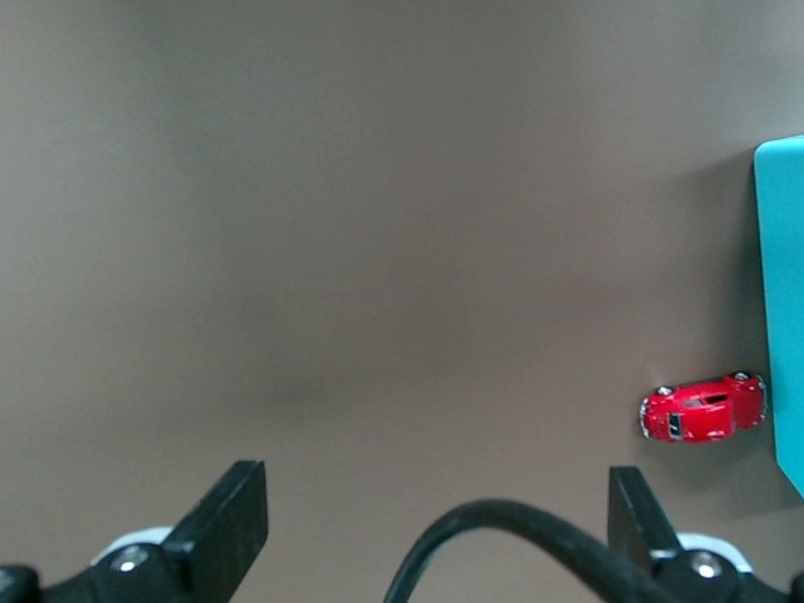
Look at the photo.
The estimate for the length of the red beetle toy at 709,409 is 87 millimetres.
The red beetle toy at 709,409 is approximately 38 millimetres in width.
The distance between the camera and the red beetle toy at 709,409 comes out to 388 millimetres.
